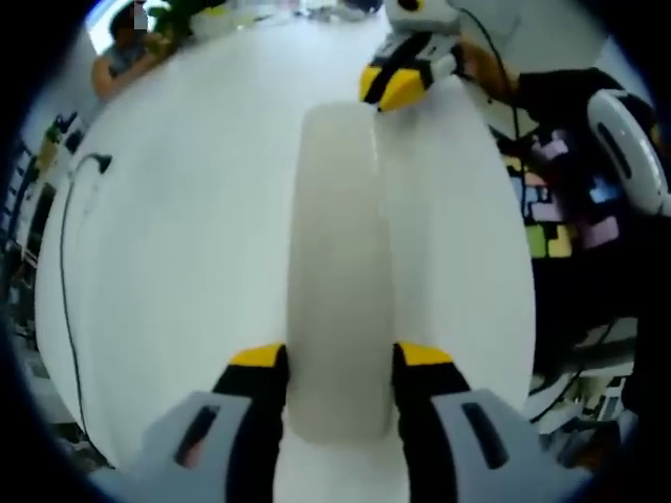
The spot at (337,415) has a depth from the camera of 8.7 centimeters.
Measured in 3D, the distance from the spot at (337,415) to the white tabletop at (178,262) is 16.1 centimeters.
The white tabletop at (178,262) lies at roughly 14.4 centimeters from the camera.
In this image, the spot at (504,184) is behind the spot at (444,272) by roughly 2.8 centimeters.
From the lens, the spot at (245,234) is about 15.2 centimeters away.
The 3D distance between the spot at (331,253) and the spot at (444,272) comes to 8.7 centimeters.
